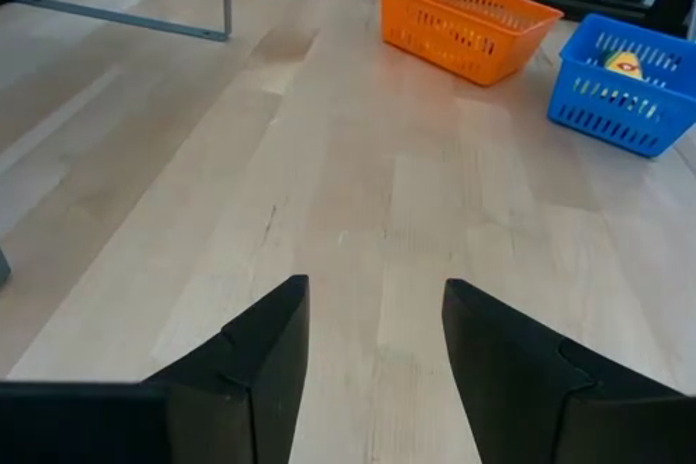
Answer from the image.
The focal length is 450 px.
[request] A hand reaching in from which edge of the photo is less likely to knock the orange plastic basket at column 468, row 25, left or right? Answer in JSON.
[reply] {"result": "left"}
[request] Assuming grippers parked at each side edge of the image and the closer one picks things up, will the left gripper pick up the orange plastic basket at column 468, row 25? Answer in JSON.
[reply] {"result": "no"}
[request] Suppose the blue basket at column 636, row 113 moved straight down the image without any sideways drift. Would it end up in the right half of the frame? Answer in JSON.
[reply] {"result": "yes"}
